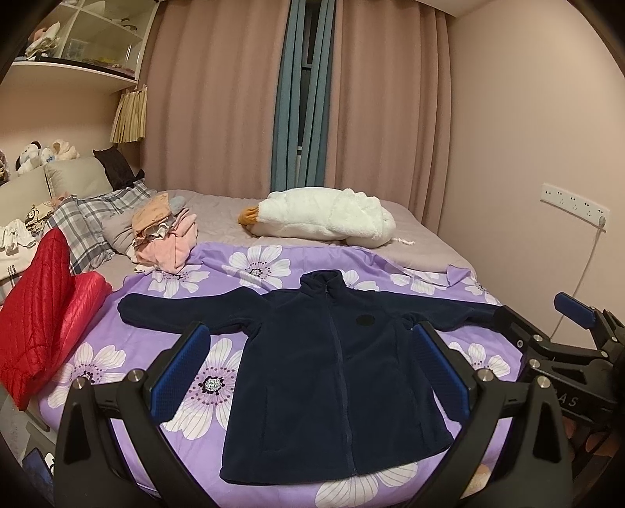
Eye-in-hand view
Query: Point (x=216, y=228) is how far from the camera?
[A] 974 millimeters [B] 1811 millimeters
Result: [A]
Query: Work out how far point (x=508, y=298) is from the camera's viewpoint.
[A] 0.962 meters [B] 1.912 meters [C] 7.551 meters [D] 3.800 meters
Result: [A]
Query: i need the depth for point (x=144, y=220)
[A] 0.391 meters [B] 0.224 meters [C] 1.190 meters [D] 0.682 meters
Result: [D]
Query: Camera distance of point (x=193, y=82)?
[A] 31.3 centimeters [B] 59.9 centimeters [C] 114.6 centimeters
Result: [C]
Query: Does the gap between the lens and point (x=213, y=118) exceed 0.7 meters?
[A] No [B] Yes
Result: [B]
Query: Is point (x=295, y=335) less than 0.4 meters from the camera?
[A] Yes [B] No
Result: [B]
